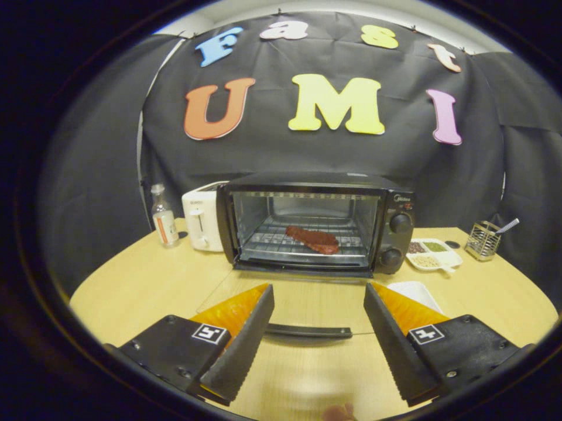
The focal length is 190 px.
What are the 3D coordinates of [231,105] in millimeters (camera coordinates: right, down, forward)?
(-219, -459, 604)

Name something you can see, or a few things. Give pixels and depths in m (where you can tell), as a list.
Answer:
- wire holder (482,240)
- small bottle (164,223): 0.449 m
- white toaster (201,221): 0.414 m
- white tray (417,293): 0.210 m
- black toaster oven (317,222): 0.492 m

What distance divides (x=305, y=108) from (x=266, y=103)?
15.2 centimetres

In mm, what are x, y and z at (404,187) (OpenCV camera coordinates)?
(200, -44, 259)

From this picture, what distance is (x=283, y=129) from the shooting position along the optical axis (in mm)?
610

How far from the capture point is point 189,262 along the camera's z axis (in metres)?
0.402

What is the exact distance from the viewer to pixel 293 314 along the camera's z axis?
24.6cm

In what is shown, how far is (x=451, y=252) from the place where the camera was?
31.8 cm

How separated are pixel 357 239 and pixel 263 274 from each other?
21.7 centimetres

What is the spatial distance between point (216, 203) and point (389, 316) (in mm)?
307

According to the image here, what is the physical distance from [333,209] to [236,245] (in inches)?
11.47

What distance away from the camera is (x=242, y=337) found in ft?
0.239

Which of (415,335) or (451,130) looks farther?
(451,130)

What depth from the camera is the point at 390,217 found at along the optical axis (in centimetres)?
26.0

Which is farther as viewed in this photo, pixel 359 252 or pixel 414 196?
pixel 359 252

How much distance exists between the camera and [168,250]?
453 mm

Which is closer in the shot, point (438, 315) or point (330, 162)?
point (438, 315)

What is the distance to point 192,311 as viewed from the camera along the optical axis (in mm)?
246
